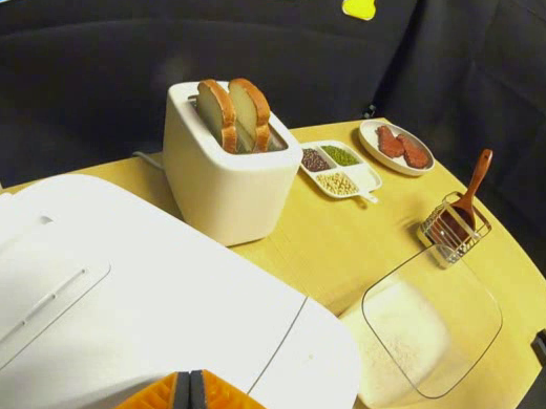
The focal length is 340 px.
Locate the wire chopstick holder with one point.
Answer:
[454,230]

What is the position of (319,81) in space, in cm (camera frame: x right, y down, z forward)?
(13.2, -34.9, 79.6)

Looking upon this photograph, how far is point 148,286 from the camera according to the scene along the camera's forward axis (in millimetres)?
168

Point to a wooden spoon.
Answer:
(480,170)

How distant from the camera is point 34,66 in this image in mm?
362

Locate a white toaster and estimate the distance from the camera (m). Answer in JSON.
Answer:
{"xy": [230, 175], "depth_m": 0.364}

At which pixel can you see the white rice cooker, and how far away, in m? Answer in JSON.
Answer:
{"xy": [99, 301], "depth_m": 0.150}

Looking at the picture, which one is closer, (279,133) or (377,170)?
(279,133)

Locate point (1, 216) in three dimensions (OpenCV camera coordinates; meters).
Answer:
(-0.173, 0.006, 0.165)

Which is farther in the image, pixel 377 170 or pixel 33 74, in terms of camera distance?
pixel 377 170

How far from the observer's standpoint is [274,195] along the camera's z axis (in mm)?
419

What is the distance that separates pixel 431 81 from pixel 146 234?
953 mm

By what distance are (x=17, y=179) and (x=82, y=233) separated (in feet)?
1.461

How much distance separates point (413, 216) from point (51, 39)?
0.719m

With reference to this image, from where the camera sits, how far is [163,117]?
595mm

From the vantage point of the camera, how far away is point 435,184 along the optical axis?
2.532 feet

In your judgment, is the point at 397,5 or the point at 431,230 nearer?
the point at 431,230

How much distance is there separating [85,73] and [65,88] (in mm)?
42

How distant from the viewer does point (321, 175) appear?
0.627m

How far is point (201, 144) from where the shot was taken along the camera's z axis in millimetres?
376

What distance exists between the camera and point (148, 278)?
0.173 meters
